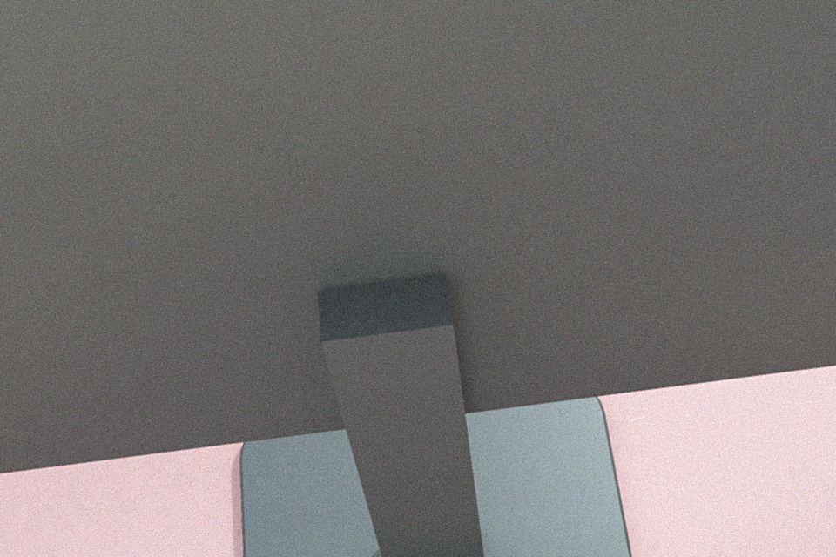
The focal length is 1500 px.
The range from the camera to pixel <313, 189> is 576 millimeters.
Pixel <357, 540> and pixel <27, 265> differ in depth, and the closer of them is pixel <27, 265>.
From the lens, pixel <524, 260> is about 632 millimeters away.
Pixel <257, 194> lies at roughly 575 millimeters from the camera.
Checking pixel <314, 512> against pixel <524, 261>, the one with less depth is pixel <524, 261>.
